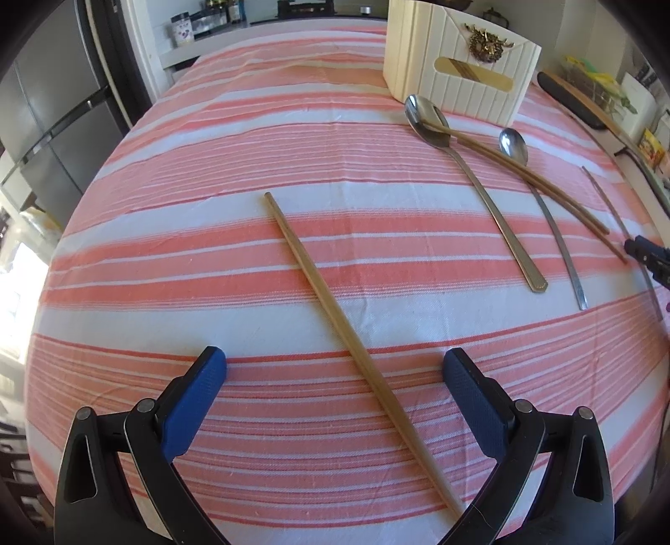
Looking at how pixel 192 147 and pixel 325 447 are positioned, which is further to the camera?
pixel 192 147

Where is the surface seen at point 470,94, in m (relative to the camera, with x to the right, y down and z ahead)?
(0.148, -0.196, 0.197)

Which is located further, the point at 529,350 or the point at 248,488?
the point at 529,350

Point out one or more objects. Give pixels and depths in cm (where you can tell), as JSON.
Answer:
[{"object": "white holder box", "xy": [457, 71], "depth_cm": 17.7}, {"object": "thin metal chopstick", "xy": [614, 211]}, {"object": "striped worktop", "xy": [210, 176], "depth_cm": 17.1}]

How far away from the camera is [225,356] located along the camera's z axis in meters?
0.110

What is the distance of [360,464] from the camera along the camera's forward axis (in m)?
0.087

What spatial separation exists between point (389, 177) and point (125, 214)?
21.0cm

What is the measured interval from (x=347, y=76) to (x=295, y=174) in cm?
21.9

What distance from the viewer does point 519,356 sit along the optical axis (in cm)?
10.6

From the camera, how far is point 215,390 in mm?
94

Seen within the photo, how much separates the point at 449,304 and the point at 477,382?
52 millimetres

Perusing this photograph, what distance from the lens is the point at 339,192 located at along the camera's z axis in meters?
0.158

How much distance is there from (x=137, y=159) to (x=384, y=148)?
0.252 m

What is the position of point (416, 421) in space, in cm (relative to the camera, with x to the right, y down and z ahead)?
(3.7, 6.2, 9.6)

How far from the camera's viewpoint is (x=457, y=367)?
91 millimetres

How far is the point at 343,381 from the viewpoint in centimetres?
10.6

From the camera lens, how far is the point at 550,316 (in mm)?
116

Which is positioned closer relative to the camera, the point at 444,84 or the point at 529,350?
the point at 529,350
